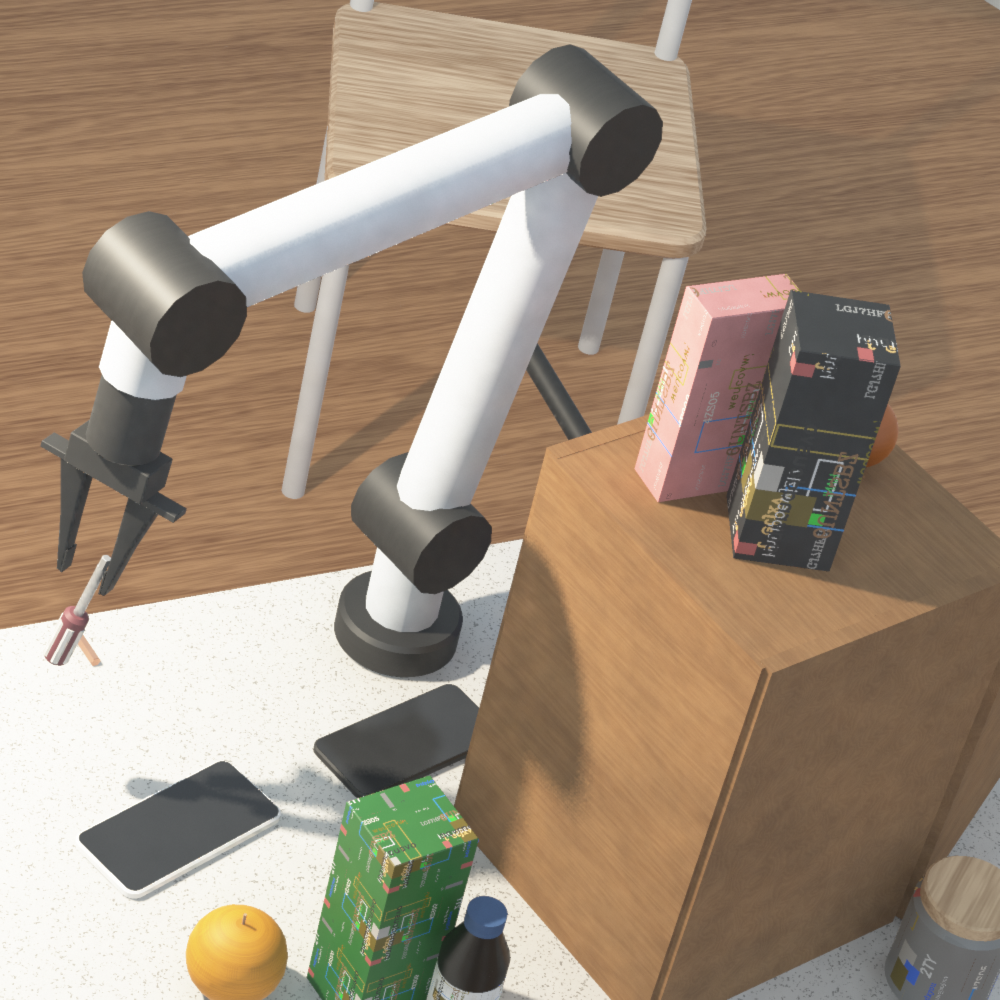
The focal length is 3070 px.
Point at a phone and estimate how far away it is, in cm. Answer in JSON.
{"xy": [177, 829], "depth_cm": 240.9}
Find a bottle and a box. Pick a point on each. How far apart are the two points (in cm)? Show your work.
Bottle: pixel (473, 955), depth ≈ 221.8 cm
Box: pixel (391, 894), depth ≈ 218.9 cm
Difference across the image ≈ 7.5 cm
Depth difference = 221.8 - 218.9 = 2.9 cm
Distance = √(difference across the image² + depth difference²) = √(7.5² + 2.9²) = 8.0 cm
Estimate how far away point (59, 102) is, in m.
4.271
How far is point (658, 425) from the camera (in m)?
2.208
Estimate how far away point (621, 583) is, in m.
2.214
